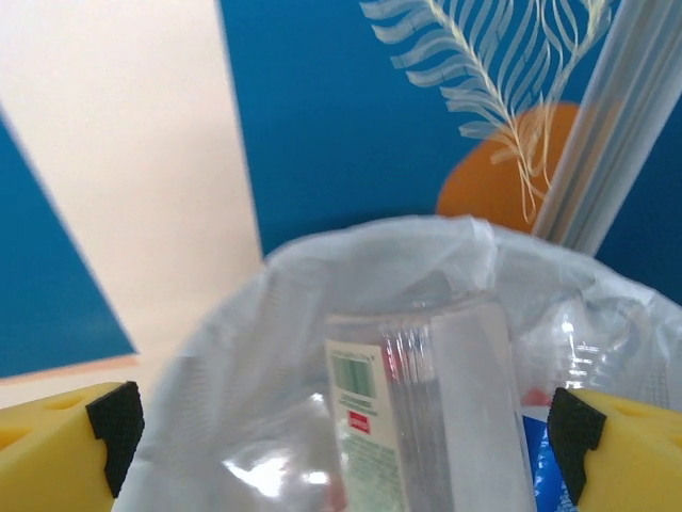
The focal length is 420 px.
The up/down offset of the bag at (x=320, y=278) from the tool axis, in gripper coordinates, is 0.050 m down.
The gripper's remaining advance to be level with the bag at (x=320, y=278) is 0.144 m.
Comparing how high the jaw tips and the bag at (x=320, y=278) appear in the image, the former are lower.
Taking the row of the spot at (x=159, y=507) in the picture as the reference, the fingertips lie above it.
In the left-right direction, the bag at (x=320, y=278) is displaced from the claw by 0.014 m to the left.
